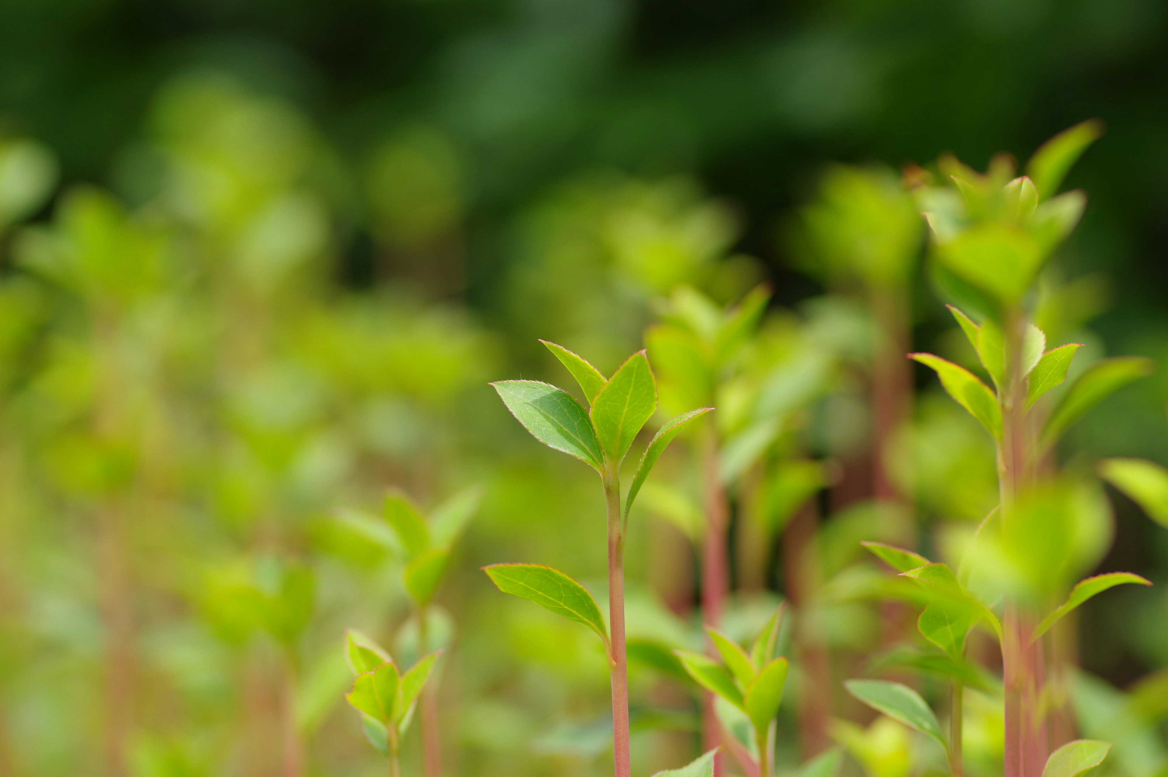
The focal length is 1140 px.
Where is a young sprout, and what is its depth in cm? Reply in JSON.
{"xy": [384, 694], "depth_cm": 25.8}
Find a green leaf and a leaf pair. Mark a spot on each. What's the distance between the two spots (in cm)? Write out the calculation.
Green leaf: at (550, 593), depth: about 24.8 cm
Leaf pair: at (743, 673), depth: about 26.3 cm
Offset across the image: about 4.9 cm
Depth offset = 26.3 - 24.8 = 1.5 cm
Distance = sqrt(offset across the image^2 + depth offset^2) = sqrt(4.9^2 + 1.5^2) = 5.1 cm
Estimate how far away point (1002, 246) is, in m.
0.222
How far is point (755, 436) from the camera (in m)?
0.340
